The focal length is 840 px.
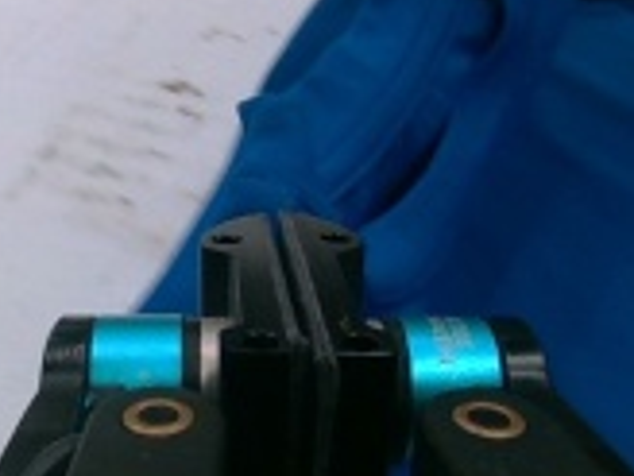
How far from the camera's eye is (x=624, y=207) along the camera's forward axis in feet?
0.812

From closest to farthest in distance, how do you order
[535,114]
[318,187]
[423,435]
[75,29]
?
[423,435], [318,187], [535,114], [75,29]

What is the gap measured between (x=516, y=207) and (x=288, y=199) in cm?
10.3

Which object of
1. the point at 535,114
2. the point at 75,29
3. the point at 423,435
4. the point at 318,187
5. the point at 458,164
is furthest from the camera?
the point at 75,29

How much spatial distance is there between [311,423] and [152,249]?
0.518 ft

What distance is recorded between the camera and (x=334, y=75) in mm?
194

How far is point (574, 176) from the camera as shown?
256mm

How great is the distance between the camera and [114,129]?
0.273m

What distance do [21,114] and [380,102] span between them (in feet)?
0.468

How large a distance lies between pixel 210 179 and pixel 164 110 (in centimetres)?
3.9

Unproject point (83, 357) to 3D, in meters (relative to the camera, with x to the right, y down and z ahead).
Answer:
(-0.027, 0.014, 0.093)

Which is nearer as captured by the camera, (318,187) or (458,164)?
(318,187)

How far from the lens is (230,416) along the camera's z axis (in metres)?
0.087

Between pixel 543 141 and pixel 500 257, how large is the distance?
0.162 ft

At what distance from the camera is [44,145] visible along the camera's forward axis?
0.879 feet

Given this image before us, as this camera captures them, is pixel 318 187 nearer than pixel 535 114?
Yes

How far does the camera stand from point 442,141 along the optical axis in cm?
19.9

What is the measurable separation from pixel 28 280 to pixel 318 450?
164 millimetres

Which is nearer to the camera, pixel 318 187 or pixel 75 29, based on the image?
pixel 318 187

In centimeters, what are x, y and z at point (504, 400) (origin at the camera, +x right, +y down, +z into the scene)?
(1.7, 1.5, 8.0)

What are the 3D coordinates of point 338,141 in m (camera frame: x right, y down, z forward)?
(0.004, -0.021, 0.184)

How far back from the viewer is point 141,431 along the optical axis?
0.072m

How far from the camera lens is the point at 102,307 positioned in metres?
0.223
